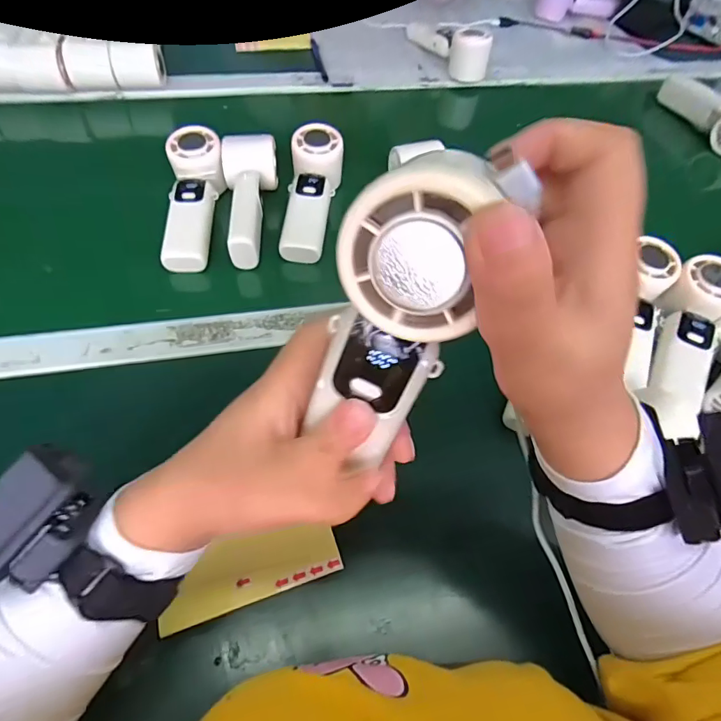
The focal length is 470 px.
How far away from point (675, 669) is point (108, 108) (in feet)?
2.66

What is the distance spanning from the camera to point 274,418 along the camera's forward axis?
8.17 inches

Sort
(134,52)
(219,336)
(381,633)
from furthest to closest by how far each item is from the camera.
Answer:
(134,52)
(219,336)
(381,633)

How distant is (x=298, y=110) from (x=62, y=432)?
708 millimetres

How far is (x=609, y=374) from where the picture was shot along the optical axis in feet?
0.54

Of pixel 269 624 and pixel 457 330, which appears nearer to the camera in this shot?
pixel 457 330

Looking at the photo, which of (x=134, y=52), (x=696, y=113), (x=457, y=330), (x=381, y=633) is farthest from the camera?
(x=696, y=113)

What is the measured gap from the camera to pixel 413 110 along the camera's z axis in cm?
83.1

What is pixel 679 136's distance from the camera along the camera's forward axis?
0.71 m

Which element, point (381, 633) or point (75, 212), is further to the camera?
point (75, 212)

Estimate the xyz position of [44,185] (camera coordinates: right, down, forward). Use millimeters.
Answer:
(-460, -255, 680)

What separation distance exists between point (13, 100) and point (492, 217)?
29.02 inches

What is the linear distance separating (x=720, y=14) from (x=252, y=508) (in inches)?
43.91

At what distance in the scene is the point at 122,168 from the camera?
742 millimetres

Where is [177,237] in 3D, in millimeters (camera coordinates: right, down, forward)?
(-179, -120, 455)

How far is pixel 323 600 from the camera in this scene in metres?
0.31

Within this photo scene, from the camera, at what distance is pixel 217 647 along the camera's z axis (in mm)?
296

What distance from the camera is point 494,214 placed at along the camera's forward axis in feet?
0.41

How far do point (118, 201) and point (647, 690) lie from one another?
0.85 metres

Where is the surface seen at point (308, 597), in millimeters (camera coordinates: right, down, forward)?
(-35, 158, 311)

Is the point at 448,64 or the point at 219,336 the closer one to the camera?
the point at 219,336

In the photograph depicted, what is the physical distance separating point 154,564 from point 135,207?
2.310 ft

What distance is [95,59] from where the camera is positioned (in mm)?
589
